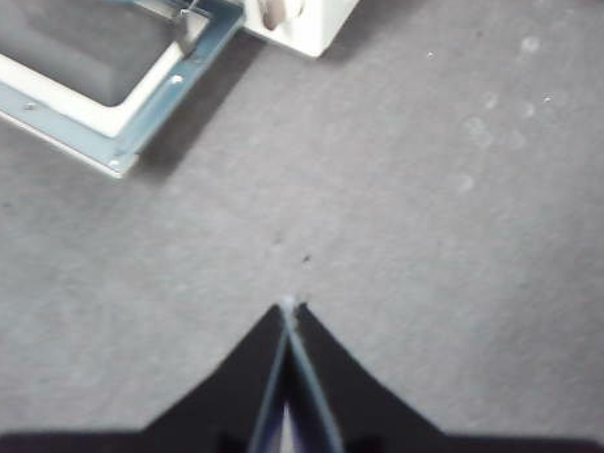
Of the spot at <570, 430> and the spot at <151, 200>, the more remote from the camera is the spot at <151, 200>.
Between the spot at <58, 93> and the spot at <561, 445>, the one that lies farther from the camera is the spot at <58, 93>.
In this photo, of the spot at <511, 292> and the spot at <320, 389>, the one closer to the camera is the spot at <320, 389>.
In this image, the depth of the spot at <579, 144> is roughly 44.3 centimetres.
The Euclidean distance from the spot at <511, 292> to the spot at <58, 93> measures 33.4 centimetres.
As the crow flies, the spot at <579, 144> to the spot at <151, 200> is 31.9 centimetres.
